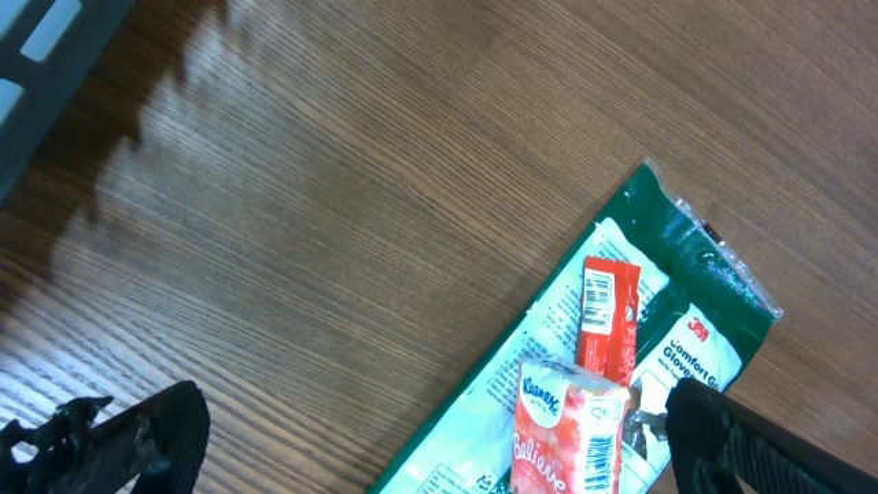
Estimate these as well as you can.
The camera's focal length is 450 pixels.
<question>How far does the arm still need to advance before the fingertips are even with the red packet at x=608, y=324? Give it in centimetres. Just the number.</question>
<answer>11.7</answer>
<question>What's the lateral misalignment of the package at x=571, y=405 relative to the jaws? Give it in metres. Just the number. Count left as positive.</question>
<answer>-0.056</answer>
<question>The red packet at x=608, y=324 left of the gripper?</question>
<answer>no</answer>
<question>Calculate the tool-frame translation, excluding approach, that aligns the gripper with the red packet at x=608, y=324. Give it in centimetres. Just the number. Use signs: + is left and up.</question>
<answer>-8.6, -6.3</answer>
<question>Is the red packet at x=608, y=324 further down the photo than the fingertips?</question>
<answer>no</answer>
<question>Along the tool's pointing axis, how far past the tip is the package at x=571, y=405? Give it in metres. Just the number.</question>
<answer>0.069</answer>
